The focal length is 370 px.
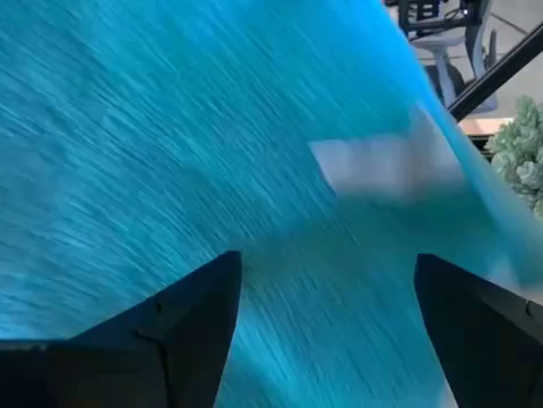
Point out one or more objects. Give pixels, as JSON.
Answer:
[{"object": "teal cloth", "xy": [221, 147]}]

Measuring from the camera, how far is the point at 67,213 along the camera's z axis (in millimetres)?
114

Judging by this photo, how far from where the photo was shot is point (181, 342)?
0.064m

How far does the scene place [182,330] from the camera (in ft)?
0.212

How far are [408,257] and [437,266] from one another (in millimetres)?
29

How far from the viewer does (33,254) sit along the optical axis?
0.114m

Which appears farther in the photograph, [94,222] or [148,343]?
[94,222]

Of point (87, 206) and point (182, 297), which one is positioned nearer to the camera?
point (182, 297)

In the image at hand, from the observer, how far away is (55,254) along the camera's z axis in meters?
0.114

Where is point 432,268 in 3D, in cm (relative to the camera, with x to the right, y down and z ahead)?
(4.2, 1.7, 9.2)

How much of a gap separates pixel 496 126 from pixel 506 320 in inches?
22.78

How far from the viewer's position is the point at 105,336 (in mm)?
60

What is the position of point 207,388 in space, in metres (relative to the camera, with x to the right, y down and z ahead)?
(-0.014, 0.039, 0.079)

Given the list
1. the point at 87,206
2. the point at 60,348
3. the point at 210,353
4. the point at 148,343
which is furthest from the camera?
the point at 87,206

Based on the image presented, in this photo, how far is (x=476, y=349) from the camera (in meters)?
0.073

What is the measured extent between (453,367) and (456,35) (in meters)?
2.093

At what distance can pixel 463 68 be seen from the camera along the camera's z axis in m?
1.919

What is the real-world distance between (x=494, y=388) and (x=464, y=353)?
0.40 inches
